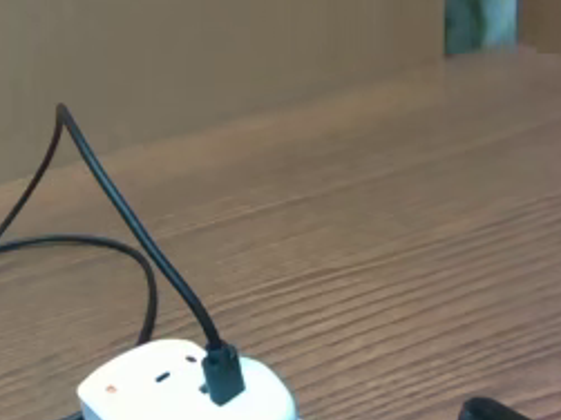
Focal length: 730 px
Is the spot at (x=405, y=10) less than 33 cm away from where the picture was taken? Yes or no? No
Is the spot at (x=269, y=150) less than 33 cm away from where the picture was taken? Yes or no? No
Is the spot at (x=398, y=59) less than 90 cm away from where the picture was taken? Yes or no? Yes
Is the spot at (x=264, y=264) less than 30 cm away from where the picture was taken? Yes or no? No
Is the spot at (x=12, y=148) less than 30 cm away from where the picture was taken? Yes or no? No
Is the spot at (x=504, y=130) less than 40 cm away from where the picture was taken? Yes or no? No
